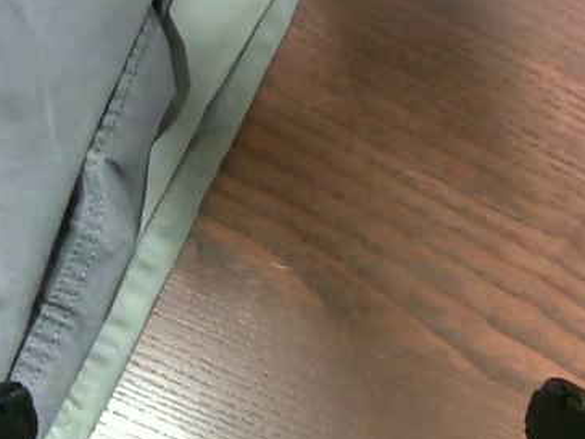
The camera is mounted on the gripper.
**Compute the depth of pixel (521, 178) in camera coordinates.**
About 237 millimeters.

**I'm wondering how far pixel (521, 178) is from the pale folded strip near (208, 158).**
Close to 139 millimeters.

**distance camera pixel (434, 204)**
Approximately 232 millimeters.

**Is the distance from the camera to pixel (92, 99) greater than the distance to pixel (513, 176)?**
nope

